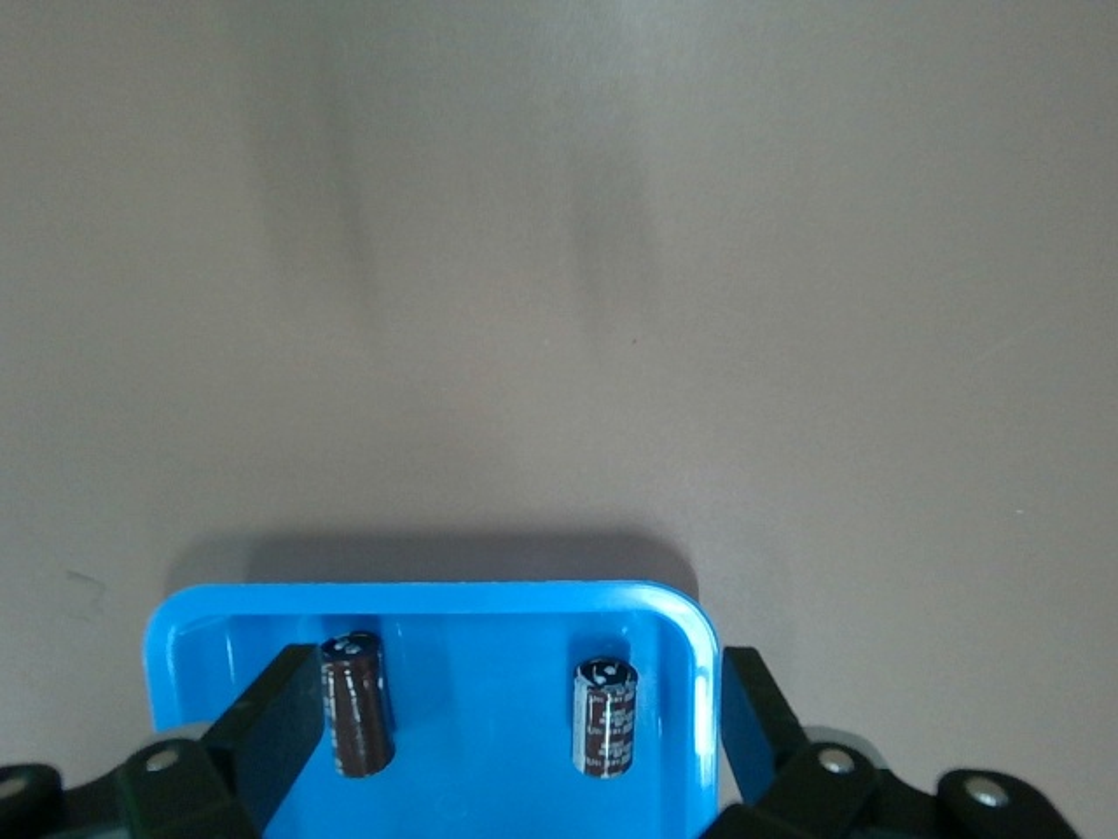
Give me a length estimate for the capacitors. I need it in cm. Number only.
5.3

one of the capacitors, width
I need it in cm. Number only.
2.8

